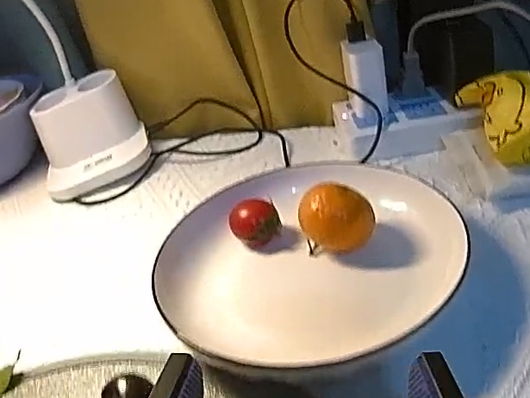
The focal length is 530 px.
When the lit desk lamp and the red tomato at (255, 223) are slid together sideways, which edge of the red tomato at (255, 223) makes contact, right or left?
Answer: Left.
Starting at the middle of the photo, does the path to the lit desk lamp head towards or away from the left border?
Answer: Towards.
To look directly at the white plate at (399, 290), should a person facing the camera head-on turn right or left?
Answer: Left.
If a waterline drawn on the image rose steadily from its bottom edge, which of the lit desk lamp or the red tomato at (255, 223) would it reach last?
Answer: The lit desk lamp.
